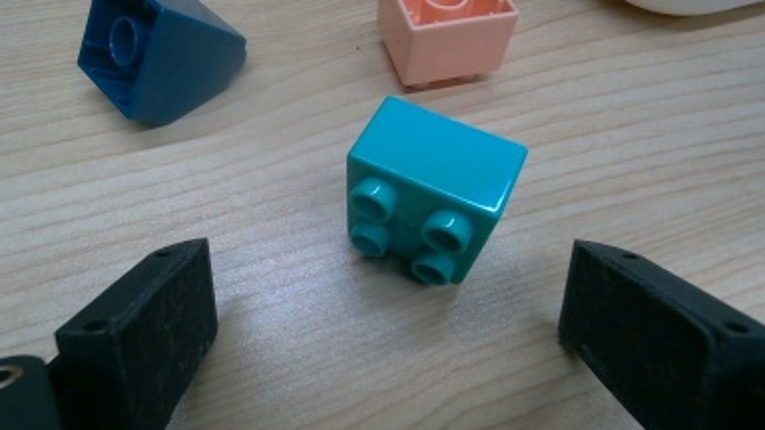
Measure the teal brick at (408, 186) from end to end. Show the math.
Real size ≈ 3.1 cm
Endpoints: (347, 161), (496, 224)
Size in pixels = √((496 − 347)² + (224 − 161)²) = 162 px
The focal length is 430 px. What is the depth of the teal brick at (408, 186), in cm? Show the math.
Depth = focal length × real size / size in pixels = 430 × 3.1 / 162 = 8.2 cm
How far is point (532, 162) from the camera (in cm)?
12.5
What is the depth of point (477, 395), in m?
0.095
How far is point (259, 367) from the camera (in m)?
0.098
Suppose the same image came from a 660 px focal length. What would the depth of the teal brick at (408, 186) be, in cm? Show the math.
Depth = focal length × real size / size in pixels = 660 × 3.1 / 162 = 12.6 cm
